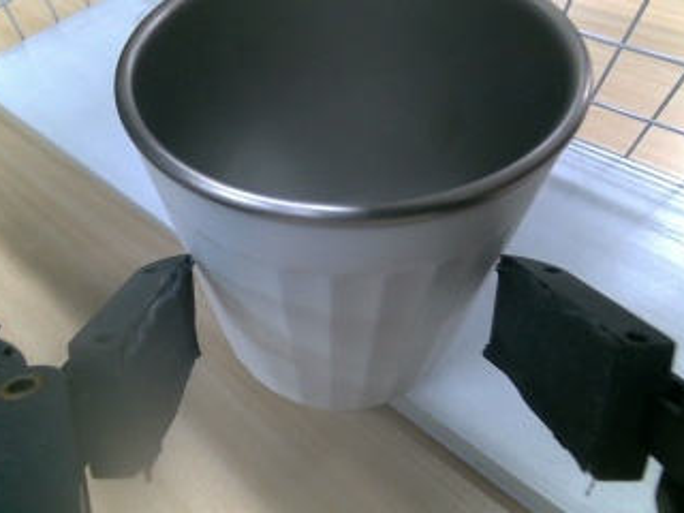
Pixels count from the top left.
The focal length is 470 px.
distance from camera to the white board at (620, 257) (mm)	194
range to the point at (428, 482) (mm)	151
distance from camera to the point at (644, 351) (mm)	70
distance from the white board at (620, 257) to the point at (563, 345) (mm)	134
depth at the point at (563, 345) (mm)	82
the point at (682, 454) observed depth (mm)	68
